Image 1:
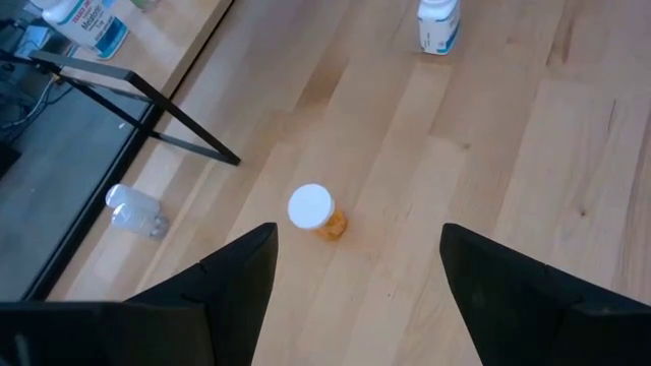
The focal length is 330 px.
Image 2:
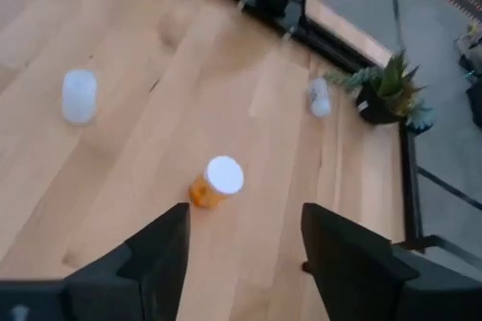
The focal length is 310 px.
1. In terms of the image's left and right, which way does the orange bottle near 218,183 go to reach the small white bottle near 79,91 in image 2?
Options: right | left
left
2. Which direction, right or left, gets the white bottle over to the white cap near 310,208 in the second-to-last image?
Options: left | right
left
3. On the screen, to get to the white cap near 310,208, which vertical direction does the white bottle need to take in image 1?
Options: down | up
down
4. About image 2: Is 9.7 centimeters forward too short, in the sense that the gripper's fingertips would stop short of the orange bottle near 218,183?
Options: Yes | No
Yes
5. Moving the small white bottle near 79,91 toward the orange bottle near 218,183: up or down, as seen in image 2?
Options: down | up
down
